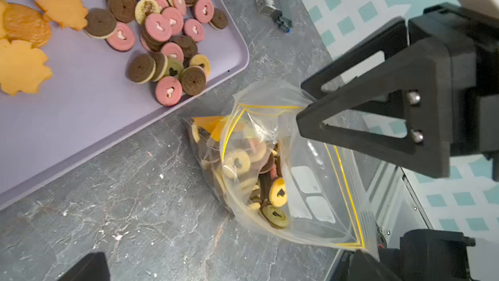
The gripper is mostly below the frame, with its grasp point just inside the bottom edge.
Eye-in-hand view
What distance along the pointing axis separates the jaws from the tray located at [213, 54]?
Approximately 30.2 centimetres
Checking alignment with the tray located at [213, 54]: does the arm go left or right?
Left
